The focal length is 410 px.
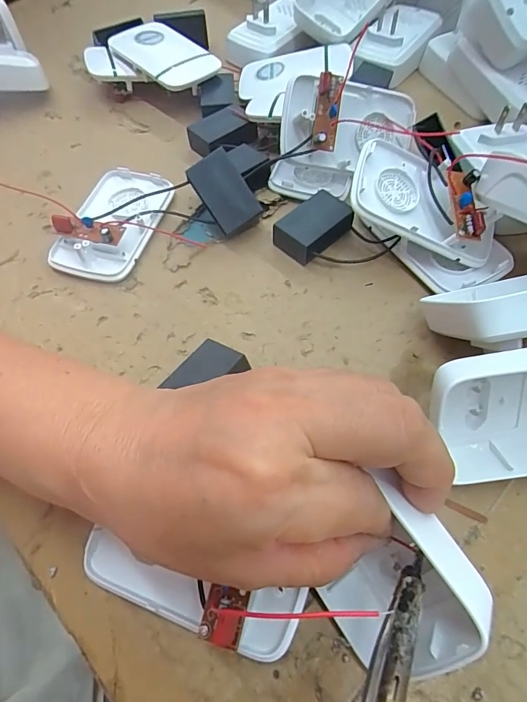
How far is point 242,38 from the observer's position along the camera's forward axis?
377 mm

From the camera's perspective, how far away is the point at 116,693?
165 millimetres

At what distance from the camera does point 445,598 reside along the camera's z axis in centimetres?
15.8

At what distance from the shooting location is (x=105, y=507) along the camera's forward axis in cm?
14.1

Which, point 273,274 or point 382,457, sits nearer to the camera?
point 382,457

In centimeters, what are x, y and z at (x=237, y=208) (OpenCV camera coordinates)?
(-1.7, -9.1, 26.6)

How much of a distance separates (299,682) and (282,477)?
0.11 meters

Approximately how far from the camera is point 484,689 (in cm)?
16.3

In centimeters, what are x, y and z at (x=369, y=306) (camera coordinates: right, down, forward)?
(6.4, -2.7, 25.2)

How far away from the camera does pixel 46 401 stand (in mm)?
156

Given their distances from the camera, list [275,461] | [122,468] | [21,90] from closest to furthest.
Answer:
[275,461] < [122,468] < [21,90]

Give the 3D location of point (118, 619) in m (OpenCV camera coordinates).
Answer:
(-0.062, 0.114, 0.176)

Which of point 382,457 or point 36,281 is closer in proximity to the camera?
point 382,457

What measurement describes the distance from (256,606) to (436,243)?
21.2cm

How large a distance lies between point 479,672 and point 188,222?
287 mm

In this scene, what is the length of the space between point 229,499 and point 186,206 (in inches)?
9.69

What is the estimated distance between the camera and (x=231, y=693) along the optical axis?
0.16 m

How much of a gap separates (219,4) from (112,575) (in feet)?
1.88

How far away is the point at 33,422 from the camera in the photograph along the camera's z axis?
15.1cm

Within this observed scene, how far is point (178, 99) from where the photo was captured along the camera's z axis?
35.9 cm

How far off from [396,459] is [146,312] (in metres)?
0.18

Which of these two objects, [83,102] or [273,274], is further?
[83,102]

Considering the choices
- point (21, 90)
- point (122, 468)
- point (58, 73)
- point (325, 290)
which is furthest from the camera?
point (58, 73)
